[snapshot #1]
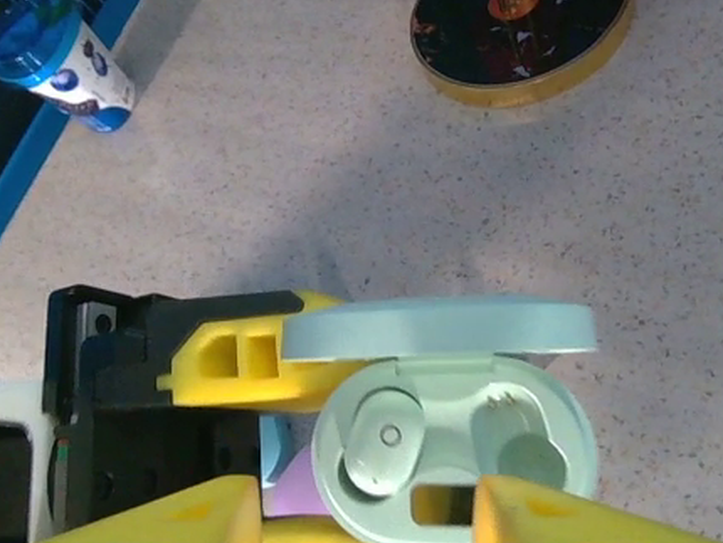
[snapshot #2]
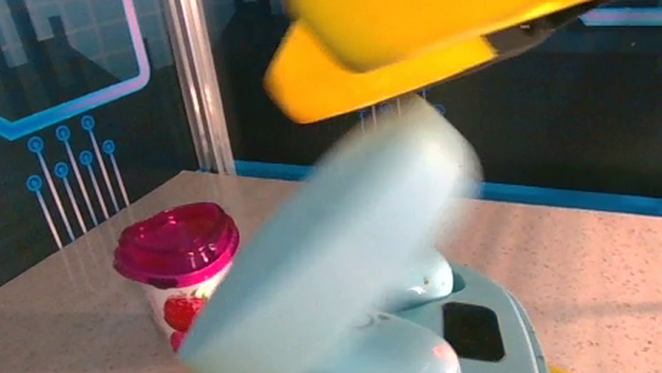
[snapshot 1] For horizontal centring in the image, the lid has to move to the left.
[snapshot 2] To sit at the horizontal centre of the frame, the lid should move right.
